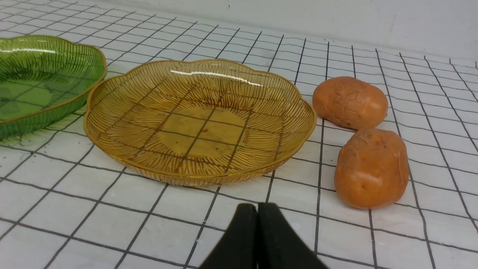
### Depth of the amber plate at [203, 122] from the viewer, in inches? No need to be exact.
around 16 in

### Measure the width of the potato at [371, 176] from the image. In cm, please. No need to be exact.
around 7 cm

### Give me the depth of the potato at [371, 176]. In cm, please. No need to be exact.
around 29 cm

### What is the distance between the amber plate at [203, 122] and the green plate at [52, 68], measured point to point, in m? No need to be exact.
around 0.24 m

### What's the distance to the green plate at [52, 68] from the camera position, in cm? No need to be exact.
around 48 cm

